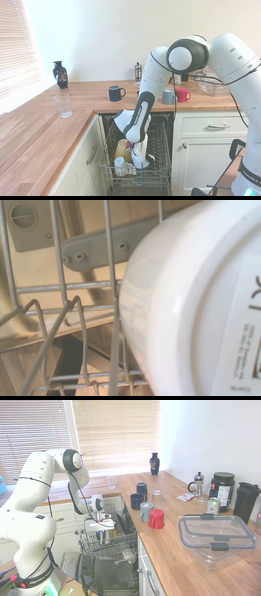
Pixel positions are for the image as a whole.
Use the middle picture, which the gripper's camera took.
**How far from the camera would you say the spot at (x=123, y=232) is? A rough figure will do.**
about 19 centimeters

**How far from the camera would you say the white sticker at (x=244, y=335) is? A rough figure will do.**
about 7 centimeters

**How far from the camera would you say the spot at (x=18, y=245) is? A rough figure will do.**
about 38 centimeters

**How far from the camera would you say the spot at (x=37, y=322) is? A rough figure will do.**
about 44 centimeters

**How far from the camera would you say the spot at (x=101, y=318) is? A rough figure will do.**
about 46 centimeters

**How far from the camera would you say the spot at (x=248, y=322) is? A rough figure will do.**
about 7 centimeters

